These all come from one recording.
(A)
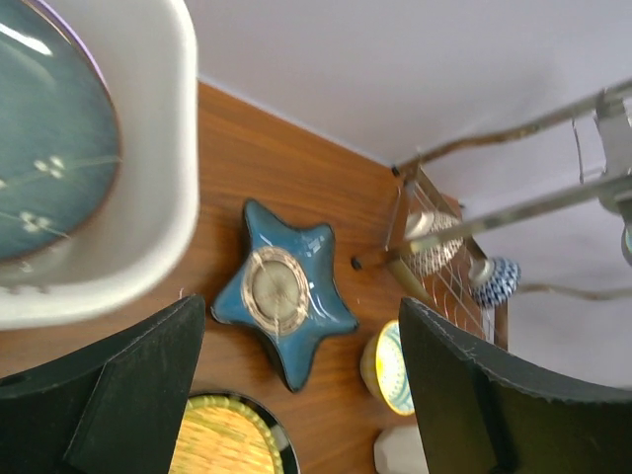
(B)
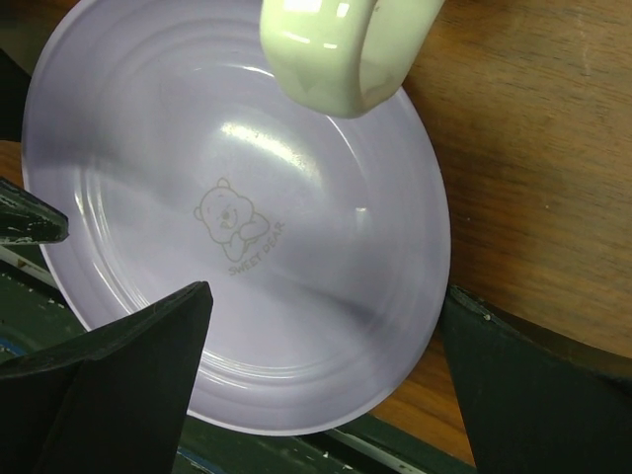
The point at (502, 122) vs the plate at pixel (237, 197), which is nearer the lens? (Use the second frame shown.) It's the point at (502, 122).
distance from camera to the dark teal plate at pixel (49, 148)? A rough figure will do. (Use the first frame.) 27 cm from the camera.
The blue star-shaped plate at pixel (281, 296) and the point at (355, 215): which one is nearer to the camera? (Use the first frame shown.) The blue star-shaped plate at pixel (281, 296) is closer to the camera.
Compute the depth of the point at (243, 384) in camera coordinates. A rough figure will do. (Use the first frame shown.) 41 cm, roughly.
